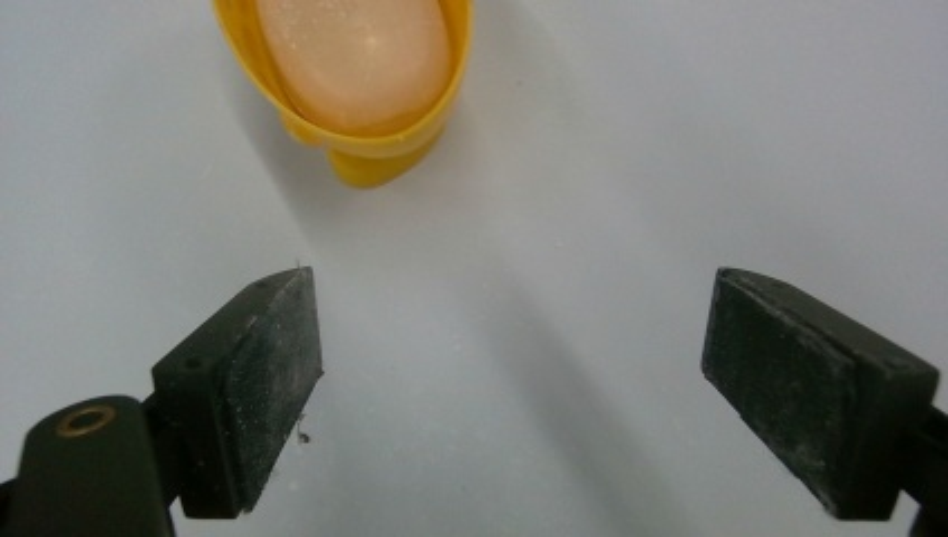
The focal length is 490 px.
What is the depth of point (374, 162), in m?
0.17
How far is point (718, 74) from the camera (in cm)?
19.1
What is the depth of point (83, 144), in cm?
19.7
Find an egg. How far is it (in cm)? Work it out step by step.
Pixel: (361, 50)
Edges: (278, 68), (450, 68)
Apparent size = 450 - 278 = 172 px
Actual size ~ 5.2 cm
Depth = focal length * actual size / apparent size = 490 * 5.2 / 172 = 14.8 cm
